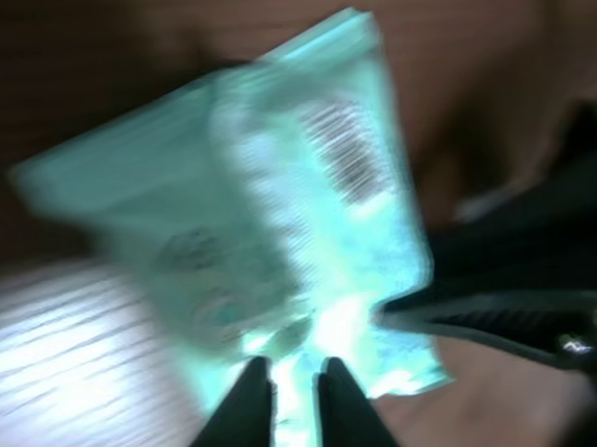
**Question:** Distance of the spot at (342, 372) relative to the spot at (421, 358) (inches)? Leave out the unit.
**Answer:** 3.2

**Question:** What depth does the camera see the spot at (43, 179) at (inches)? Leave out the unit.
**Answer:** 3.4

**Question:** Identify the one closer to the camera: the spot at (342, 372) or the spot at (424, 157).
**Answer:** spot at (342, 372)

